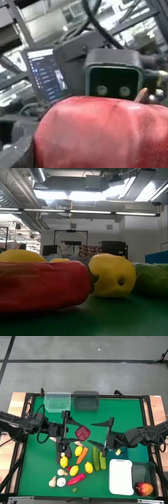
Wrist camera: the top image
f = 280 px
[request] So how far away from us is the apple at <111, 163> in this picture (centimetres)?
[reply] around 8.4 centimetres
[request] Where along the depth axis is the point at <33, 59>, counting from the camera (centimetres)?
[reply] around 92.8 centimetres
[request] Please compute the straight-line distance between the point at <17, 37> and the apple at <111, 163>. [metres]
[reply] around 3.186 metres
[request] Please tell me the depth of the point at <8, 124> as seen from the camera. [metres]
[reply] around 0.221 metres
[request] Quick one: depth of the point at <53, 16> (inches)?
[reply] around 129.9 inches
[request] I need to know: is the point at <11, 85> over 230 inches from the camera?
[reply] no
